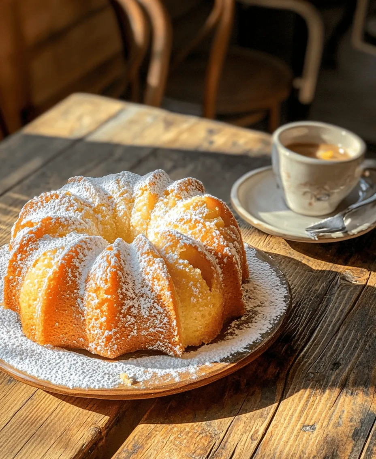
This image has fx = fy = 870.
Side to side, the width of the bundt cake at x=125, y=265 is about 8.4in.
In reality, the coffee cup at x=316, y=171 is 4.1in wide.
